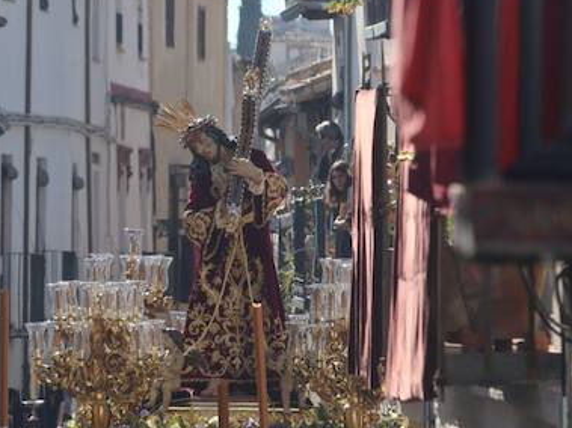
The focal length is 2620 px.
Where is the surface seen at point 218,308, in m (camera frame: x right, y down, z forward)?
(-0.41, 0.57, 15.89)

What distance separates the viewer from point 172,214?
5336cm

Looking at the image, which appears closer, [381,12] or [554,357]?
[554,357]

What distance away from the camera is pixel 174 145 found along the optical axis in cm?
5705

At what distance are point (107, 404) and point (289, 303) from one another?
358 centimetres

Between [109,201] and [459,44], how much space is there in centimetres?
4347

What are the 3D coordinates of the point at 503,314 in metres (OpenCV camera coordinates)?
(0.82, 0.38, 9.95)

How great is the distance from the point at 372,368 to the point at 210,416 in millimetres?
3135

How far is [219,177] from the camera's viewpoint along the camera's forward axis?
53.1 feet

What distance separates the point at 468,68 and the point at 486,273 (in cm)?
404

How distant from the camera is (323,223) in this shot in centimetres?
2513

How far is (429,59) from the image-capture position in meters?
5.43

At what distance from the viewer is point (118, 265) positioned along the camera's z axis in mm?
16030

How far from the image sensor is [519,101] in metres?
5.47

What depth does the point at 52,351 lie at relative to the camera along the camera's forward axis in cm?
1538

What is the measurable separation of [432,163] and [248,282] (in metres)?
9.08

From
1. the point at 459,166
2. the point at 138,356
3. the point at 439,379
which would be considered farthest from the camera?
the point at 138,356

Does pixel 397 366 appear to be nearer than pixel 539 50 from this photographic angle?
No

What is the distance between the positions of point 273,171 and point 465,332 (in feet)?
21.2

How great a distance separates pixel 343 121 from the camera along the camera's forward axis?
30.8 metres

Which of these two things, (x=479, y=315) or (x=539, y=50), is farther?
(x=479, y=315)

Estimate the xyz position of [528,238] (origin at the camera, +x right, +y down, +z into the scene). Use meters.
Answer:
(0.44, 0.05, 4.78)

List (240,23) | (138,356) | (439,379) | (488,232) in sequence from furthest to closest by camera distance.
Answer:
1. (240,23)
2. (138,356)
3. (439,379)
4. (488,232)
